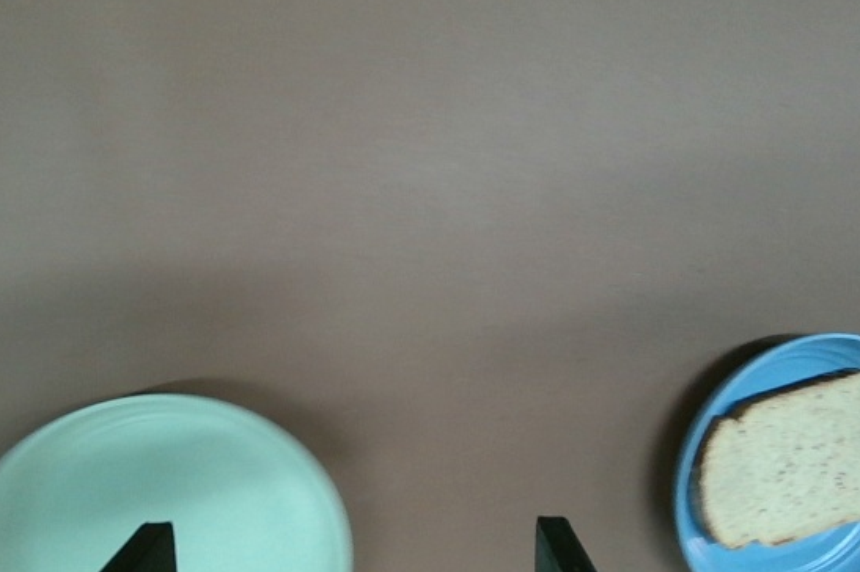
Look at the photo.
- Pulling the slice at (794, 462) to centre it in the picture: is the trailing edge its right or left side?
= right
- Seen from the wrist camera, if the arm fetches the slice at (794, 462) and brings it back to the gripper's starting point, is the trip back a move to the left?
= yes
